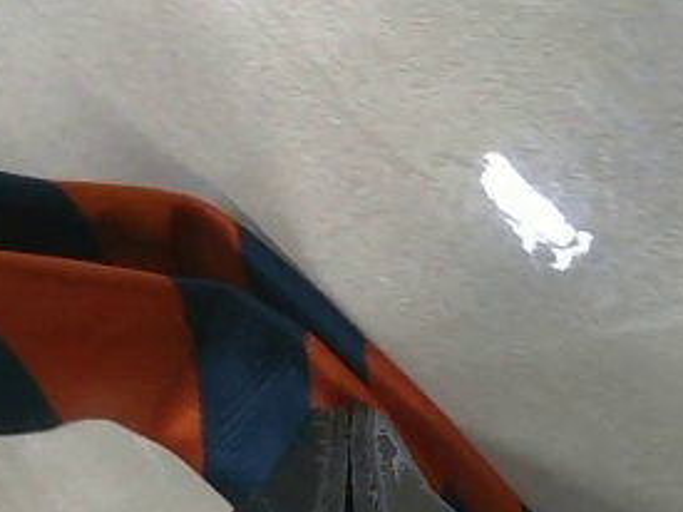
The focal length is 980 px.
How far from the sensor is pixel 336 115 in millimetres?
151

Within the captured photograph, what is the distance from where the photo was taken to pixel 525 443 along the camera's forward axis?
0.143 meters

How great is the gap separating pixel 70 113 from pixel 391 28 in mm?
67

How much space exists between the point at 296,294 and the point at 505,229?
36mm

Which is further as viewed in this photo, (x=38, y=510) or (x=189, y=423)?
(x=38, y=510)

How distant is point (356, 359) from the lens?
15.3cm

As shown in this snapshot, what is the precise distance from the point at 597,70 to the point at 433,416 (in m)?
0.056

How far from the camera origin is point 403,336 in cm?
15.1

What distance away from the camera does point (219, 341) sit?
14.8 centimetres

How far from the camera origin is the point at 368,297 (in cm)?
15.4

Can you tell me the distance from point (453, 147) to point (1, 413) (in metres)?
0.074

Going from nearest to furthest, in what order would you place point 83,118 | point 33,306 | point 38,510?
point 33,306, point 83,118, point 38,510

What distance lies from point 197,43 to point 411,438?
0.073 m

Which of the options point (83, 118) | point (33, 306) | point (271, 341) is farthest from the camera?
point (83, 118)

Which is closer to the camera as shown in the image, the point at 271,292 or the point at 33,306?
the point at 33,306

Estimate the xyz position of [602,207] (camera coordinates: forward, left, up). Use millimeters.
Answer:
(132, -35, 6)

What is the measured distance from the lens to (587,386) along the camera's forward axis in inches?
5.39

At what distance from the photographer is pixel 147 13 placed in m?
0.168

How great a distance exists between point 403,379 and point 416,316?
0.40 inches

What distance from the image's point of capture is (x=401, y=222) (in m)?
0.149

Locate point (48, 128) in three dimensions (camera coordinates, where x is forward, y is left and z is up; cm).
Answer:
(18.4, 5.4, 2.4)

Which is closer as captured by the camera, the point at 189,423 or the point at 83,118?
the point at 189,423

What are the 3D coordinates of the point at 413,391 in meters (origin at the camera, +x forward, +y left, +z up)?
(0.150, -0.011, -0.021)
